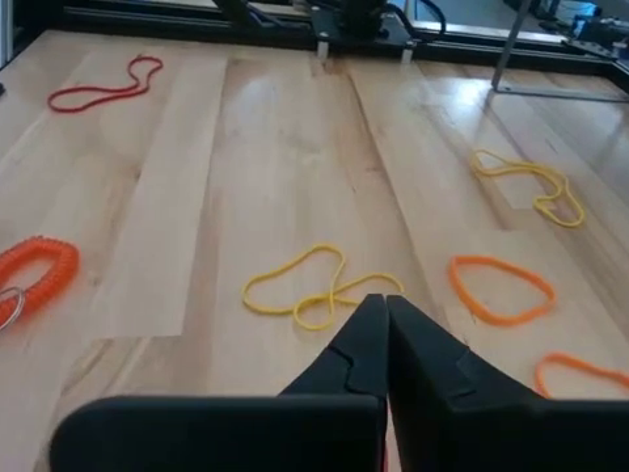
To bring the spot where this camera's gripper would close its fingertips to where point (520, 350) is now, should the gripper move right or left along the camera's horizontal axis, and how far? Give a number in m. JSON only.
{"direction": "right", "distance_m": 0.094}

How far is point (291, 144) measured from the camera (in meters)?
0.36

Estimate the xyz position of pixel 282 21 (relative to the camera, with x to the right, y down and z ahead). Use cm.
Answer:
(-3.9, -26.8, 53.7)

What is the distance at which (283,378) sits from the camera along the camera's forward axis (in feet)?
0.67

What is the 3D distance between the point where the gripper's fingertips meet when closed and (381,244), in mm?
174

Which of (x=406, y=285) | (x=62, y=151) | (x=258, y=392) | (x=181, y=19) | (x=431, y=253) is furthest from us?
(x=181, y=19)

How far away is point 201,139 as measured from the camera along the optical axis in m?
0.35

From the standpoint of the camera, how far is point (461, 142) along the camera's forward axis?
1.288 ft

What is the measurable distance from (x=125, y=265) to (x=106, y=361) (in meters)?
0.06

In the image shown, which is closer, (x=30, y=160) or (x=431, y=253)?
(x=431, y=253)

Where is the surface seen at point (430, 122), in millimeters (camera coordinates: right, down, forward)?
(116, -113, 416)

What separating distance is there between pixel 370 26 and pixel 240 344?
1.474 feet

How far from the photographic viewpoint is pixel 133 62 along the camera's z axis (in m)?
0.45

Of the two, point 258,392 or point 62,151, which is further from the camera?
point 62,151

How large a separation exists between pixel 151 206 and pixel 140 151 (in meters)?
0.07

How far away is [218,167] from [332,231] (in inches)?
4.22

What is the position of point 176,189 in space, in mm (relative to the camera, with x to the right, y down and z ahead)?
(-95, -32, 304)

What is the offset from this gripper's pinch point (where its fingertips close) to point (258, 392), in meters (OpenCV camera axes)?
(-0.045, 0.053, 0.090)

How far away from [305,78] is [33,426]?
0.40m

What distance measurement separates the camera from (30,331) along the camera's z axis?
0.21 meters

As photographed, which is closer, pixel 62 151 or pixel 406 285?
pixel 406 285

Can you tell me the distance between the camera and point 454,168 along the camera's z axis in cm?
35.8

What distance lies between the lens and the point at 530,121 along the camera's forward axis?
44.2cm

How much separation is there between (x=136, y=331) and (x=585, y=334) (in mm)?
247

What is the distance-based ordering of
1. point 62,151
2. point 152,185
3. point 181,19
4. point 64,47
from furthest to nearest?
point 181,19 → point 64,47 → point 62,151 → point 152,185

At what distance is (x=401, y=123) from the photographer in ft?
1.34

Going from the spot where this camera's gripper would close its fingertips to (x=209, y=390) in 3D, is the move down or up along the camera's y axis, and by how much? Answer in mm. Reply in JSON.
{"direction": "down", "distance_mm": 51}
